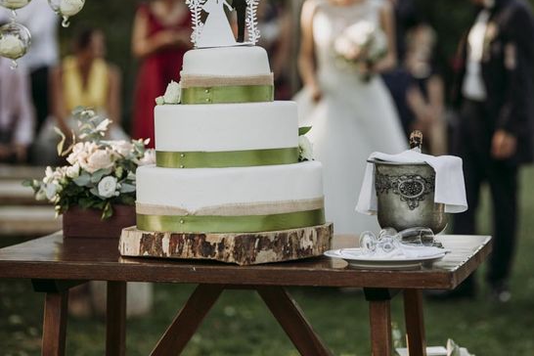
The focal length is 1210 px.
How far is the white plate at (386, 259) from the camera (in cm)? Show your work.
Edge pixels: (324, 254), (447, 254)
Physical size ~ 36.1 cm
Size in the image = 447 - 324 = 123 px
Depth = focal length * physical size / size in the image = 1210 * 36.1 / 123 = 355.1 cm
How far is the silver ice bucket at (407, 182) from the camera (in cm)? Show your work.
Edge pixels: (412, 132), (442, 231)
Physical size ~ 32.4 cm
Size in the image = sqrt((442 - 412)**2 + (231 - 132)**2) = 103 px
Depth = focal length * physical size / size in the image = 1210 * 32.4 / 103 = 380.6 cm
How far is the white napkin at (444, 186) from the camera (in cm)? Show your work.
Edge pixels: (360, 187), (465, 185)
Physical size ~ 32.7 cm
Size in the image = sqrt((465 - 360)**2 + (187 - 185)**2) = 105 px
Depth = focal length * physical size / size in the image = 1210 * 32.7 / 105 = 376.8 cm
